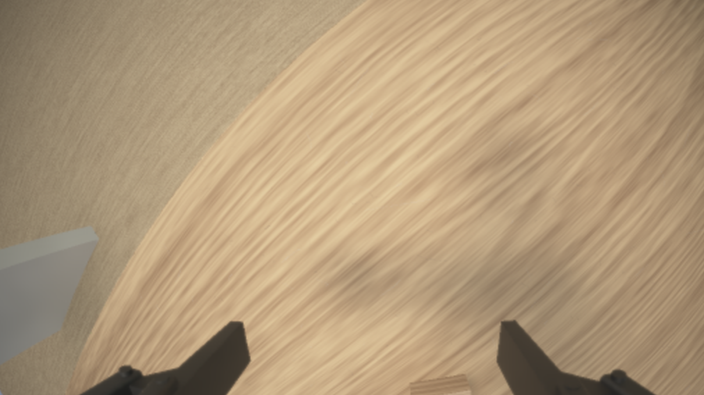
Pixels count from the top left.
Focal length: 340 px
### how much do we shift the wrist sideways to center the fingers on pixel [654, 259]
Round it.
Should be 0.28 m to the right.

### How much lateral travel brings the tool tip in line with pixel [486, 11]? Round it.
That's 0.09 m to the right.

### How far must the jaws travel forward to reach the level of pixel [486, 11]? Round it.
0.16 m or so.

